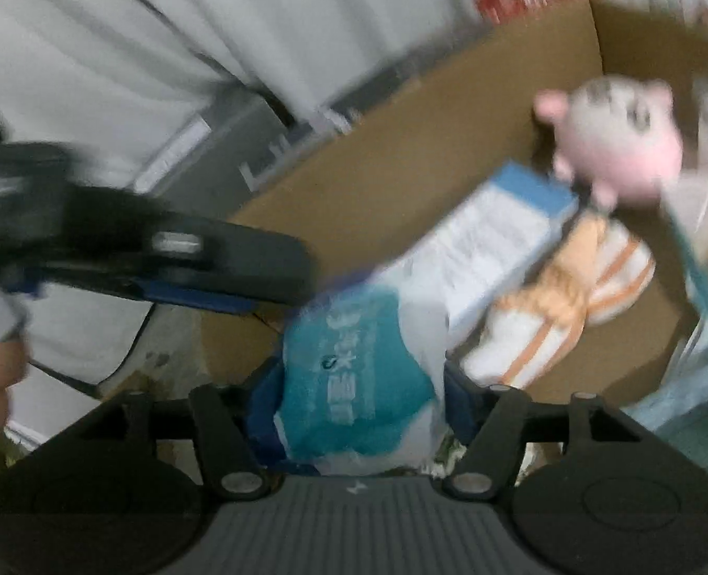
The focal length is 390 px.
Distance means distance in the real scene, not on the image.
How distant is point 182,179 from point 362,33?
850 millimetres

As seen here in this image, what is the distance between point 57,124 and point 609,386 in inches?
54.20

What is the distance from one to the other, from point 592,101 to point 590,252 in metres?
0.11

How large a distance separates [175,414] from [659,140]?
29.0 cm

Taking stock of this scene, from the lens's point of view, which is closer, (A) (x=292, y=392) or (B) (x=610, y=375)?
(A) (x=292, y=392)

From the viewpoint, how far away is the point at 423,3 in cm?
121.4

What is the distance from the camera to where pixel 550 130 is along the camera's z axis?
29.4 cm

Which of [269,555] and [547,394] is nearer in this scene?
[269,555]

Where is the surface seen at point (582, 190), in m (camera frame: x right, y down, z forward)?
(0.162, -0.068, 0.235)

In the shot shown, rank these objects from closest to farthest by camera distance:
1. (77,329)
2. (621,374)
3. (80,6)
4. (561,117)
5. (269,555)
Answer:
(269,555)
(621,374)
(561,117)
(80,6)
(77,329)

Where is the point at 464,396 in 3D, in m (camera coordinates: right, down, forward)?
(0.030, 0.029, 0.099)

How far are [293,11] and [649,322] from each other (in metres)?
1.36

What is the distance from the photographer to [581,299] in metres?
0.19

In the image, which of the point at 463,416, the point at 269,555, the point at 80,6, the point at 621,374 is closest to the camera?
the point at 269,555

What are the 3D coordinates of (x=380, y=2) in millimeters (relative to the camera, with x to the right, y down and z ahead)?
(103, -1051, 1152)

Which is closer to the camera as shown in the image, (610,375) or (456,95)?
(610,375)

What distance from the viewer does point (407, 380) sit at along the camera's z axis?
0.369 ft

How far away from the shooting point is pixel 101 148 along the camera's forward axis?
1.01m

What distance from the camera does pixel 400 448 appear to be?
108 mm

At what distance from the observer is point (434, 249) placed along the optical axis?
9.77 inches

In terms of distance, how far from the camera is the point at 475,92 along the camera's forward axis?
0.802 feet

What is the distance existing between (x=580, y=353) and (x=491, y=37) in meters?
0.22

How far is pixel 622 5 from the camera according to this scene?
18.5 centimetres
